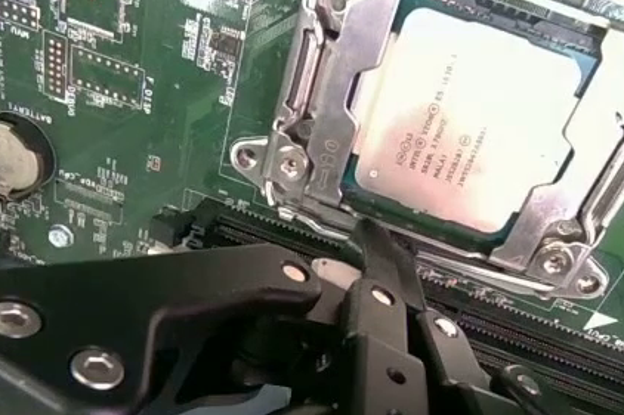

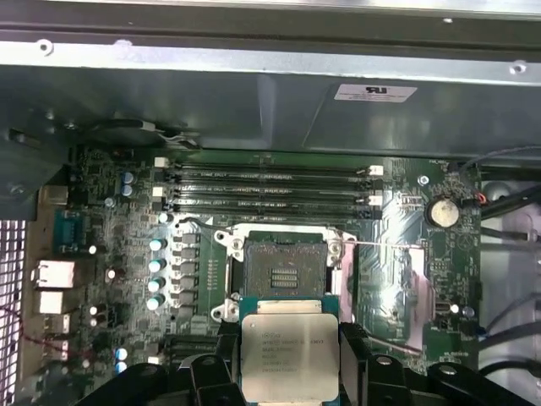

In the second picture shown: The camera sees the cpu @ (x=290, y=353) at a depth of 0.147m.
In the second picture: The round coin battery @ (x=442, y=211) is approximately 0.023m in width.
